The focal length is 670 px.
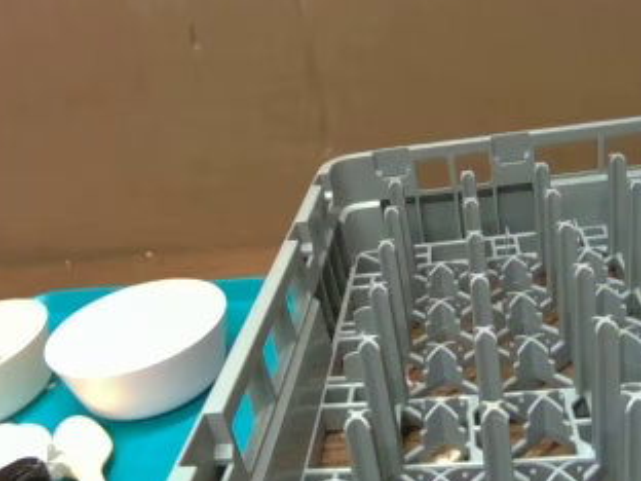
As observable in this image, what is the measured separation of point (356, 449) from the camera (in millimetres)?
258

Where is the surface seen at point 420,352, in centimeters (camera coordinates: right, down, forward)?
(6.6, 7.4, 43.4)

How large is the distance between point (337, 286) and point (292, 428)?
162mm

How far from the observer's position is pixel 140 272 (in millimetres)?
673

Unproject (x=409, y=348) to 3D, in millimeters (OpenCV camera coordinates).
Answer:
(57, 69, 420)

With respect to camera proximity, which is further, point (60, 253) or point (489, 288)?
point (60, 253)

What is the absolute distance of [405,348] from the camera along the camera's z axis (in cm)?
41.9

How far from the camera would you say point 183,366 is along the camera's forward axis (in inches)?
16.63

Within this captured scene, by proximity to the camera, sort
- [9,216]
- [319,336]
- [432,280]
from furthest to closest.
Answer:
1. [9,216]
2. [432,280]
3. [319,336]

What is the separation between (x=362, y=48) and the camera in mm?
572

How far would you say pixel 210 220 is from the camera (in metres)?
0.683

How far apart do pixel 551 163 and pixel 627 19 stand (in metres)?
0.131

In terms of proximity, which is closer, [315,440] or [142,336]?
[315,440]

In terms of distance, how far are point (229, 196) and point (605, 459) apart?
44.8cm

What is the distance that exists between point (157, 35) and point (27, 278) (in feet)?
0.962

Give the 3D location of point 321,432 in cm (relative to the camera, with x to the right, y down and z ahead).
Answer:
(0.1, 11.0, 38.2)

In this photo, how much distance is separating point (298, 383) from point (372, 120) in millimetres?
309

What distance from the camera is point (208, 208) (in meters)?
0.677

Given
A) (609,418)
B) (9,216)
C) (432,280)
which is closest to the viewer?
(609,418)

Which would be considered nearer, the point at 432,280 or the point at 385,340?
the point at 385,340

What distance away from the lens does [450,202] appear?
53.8 cm

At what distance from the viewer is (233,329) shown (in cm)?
52.2

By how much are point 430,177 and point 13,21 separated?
411 millimetres
